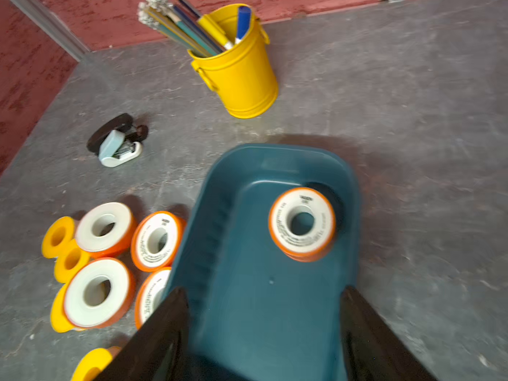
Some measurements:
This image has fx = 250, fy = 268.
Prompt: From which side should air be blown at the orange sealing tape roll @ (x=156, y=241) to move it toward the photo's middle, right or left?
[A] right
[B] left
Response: [B] left

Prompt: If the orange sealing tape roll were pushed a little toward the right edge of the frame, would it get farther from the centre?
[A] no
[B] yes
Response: [A] no

